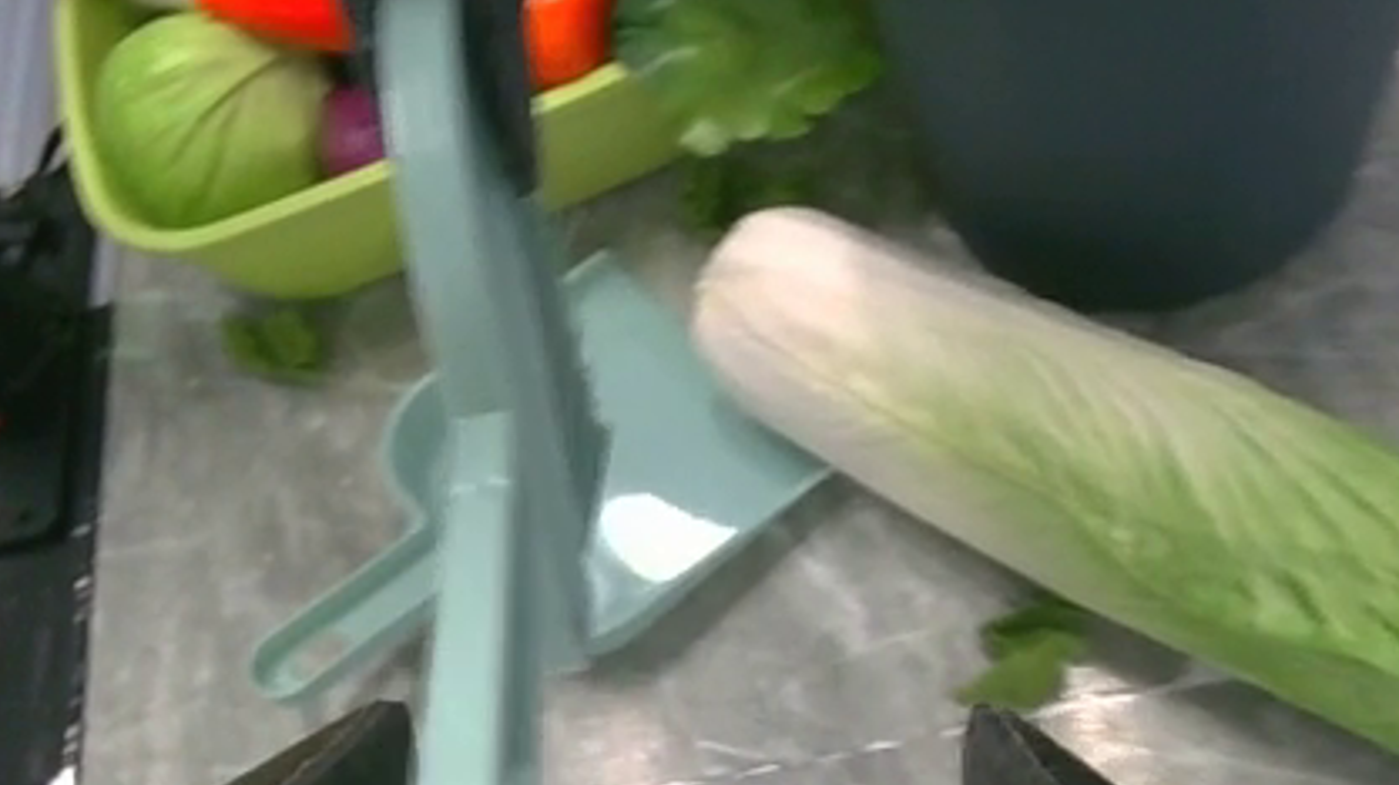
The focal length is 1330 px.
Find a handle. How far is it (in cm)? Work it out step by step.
Pixel: (343, 635)
Edge pixels: (334, 589), (384, 660)
Size in the image = √((384 − 334)² + (660 − 589)²) = 87 px
Actual size ≈ 3.4 cm
Distance from the camera = focal length × actual size / size in the image = 1330 × 3.4 / 87 = 52.0 cm
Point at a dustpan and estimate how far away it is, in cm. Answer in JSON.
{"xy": [558, 504], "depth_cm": 19.8}
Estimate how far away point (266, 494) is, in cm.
54.0
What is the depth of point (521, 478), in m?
0.178
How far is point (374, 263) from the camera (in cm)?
54.1
